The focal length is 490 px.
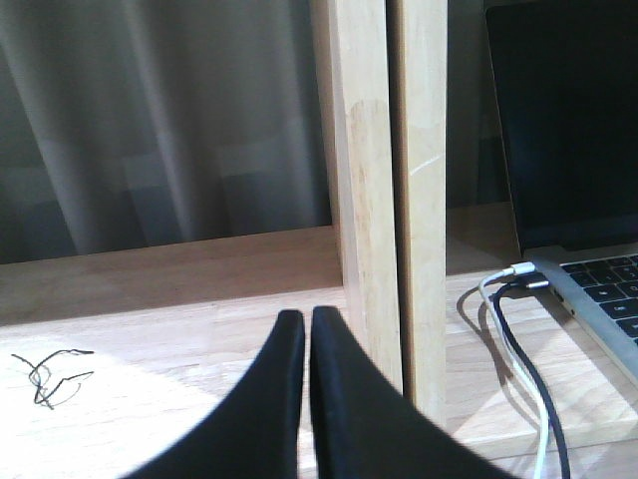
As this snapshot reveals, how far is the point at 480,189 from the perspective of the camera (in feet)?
1.920

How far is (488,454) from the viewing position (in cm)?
28.9

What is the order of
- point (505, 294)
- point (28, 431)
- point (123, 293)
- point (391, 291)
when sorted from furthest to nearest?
point (123, 293), point (505, 294), point (28, 431), point (391, 291)

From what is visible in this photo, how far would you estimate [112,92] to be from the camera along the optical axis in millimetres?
559

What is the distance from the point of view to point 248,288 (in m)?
0.462

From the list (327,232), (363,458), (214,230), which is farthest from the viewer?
(214,230)

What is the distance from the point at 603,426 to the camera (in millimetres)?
287

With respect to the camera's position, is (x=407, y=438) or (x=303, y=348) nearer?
(x=407, y=438)

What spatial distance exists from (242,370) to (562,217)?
306 millimetres

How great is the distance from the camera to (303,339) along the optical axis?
0.101 m

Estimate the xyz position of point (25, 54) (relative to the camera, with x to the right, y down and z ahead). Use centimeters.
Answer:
(-30.4, -17.7, 53.5)

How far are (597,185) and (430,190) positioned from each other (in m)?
0.308

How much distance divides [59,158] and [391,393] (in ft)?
1.952

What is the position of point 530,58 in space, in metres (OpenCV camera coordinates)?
(0.197, -0.141, 0.437)

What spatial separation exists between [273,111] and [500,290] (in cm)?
32.5

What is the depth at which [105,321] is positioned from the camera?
445 mm

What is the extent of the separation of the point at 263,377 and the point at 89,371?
353 mm

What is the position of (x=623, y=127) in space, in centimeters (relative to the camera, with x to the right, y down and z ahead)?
(28.0, -8.1, 43.9)

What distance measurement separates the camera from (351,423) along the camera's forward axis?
70mm

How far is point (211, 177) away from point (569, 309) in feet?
1.342

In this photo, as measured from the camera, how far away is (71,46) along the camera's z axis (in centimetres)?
53.7

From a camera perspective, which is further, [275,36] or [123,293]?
[275,36]

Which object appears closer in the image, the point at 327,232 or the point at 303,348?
the point at 303,348
